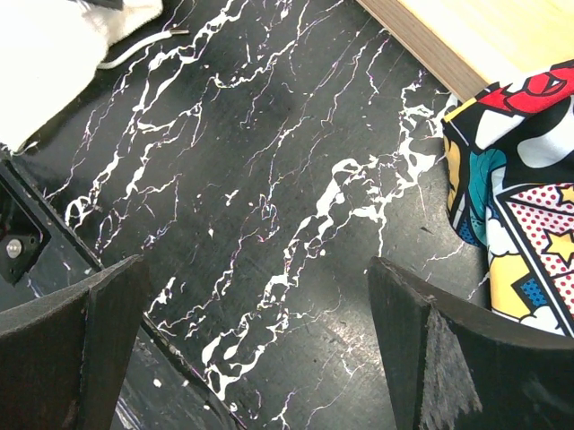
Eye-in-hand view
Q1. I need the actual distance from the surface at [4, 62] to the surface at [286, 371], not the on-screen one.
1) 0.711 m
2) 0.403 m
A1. 2

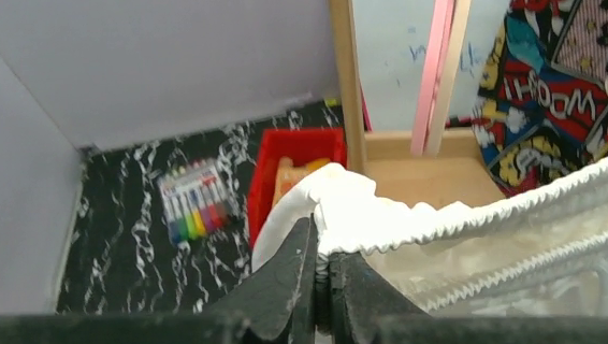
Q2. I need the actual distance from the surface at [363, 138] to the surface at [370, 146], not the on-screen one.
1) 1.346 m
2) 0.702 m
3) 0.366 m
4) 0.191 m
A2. 4

